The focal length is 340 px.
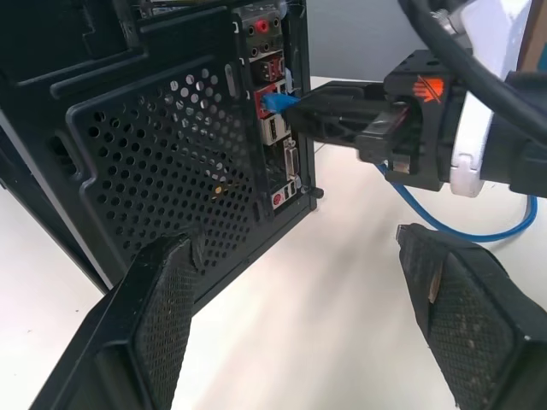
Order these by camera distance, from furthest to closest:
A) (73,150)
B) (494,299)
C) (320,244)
(320,244) → (73,150) → (494,299)

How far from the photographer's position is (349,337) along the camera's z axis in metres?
0.215

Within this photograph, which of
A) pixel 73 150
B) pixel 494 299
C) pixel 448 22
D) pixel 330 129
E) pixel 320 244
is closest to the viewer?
pixel 494 299

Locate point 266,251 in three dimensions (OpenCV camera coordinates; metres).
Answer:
(-0.006, 0.038, 0.283)

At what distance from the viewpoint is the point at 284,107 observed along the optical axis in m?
0.222

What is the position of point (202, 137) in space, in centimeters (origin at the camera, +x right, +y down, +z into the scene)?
(-4.1, -4.0, 19.7)

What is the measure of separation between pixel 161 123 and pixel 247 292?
5.45 inches

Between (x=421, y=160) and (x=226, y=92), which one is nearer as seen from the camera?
(x=421, y=160)

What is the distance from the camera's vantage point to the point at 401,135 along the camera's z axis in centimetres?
15.4

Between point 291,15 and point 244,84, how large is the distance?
0.057 m

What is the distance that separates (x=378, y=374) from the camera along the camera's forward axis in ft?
0.640

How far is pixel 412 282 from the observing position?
92 mm

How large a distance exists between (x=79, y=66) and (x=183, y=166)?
0.238 ft

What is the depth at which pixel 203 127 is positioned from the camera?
19.6 centimetres

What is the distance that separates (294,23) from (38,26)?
0.150 meters

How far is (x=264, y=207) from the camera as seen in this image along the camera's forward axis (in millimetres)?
263

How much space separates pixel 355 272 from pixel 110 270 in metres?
0.168

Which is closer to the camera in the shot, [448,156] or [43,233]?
[448,156]

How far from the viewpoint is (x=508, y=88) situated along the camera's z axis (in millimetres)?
91

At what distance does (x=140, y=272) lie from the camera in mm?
72

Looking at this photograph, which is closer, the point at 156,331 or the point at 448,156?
the point at 156,331

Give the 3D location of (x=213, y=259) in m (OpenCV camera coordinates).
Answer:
(-0.042, 0.037, 0.239)
